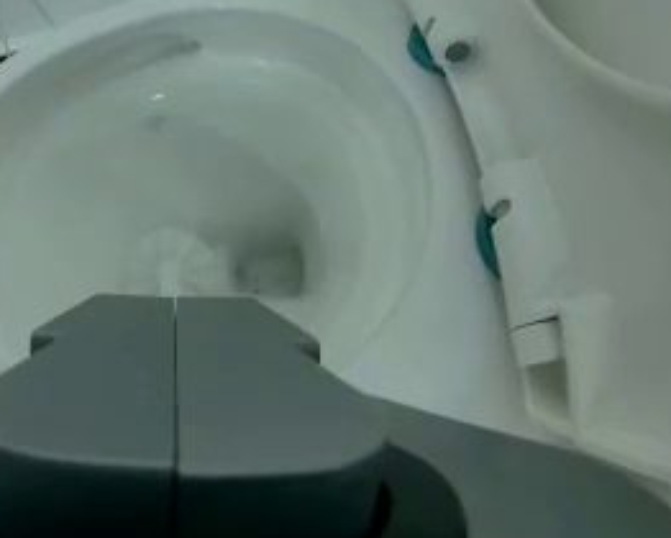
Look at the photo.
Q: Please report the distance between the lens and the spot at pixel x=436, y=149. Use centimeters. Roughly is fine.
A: 23 centimeters from the camera.
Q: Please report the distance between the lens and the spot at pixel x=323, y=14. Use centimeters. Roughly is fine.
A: 27 centimeters from the camera.
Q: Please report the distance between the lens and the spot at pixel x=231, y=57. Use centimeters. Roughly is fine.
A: 32 centimeters from the camera.
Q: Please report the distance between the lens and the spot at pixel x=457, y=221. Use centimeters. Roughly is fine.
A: 22 centimeters from the camera.
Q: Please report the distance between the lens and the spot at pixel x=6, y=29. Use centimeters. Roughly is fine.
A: 54 centimeters from the camera.
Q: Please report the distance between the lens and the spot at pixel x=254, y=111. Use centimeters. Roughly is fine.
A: 34 centimeters from the camera.
